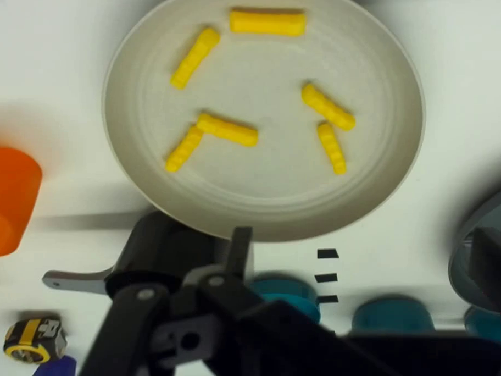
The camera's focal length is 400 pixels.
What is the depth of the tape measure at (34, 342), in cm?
55.7
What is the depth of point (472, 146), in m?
0.361
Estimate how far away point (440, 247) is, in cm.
46.3
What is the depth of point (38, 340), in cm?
54.1
